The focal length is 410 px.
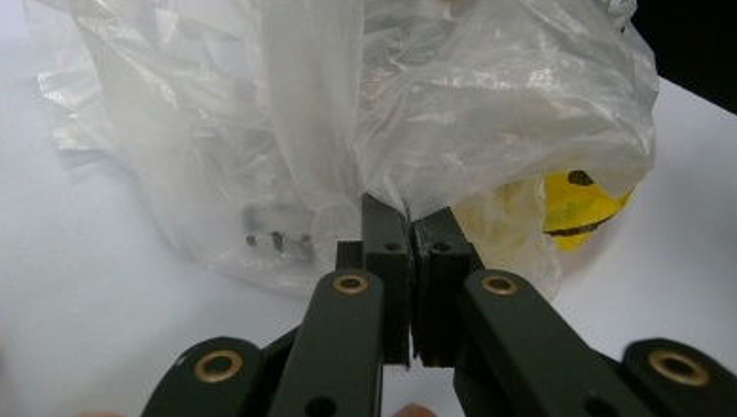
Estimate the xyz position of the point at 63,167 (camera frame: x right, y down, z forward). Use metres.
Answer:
(-0.109, -0.015, 0.143)

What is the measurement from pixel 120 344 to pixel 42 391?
0.062 ft

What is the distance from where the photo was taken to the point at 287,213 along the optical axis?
0.123 metres

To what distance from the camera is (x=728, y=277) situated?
0.169 meters

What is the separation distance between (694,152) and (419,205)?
0.699 ft

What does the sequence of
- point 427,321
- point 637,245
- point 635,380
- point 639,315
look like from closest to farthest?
1. point 635,380
2. point 427,321
3. point 639,315
4. point 637,245

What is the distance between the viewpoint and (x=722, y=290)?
0.164 m

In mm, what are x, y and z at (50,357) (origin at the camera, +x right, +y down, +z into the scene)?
(-83, 39, 103)

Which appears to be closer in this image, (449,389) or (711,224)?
(449,389)

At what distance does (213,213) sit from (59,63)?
0.124m

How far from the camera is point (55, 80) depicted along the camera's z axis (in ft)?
0.559

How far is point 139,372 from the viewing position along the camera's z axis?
0.105m

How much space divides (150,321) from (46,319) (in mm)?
27

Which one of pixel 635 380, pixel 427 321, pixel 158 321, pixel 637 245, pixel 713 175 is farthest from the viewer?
pixel 713 175

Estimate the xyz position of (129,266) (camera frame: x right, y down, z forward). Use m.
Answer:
(-0.074, 0.018, 0.124)

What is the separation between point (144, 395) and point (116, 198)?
70mm

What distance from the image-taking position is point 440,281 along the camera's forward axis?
80mm

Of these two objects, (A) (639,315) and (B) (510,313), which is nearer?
(B) (510,313)

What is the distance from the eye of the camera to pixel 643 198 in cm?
19.3

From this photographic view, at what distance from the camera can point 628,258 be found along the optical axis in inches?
6.53

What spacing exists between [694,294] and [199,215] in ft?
0.600

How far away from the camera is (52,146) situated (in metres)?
0.148

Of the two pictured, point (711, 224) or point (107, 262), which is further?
point (711, 224)
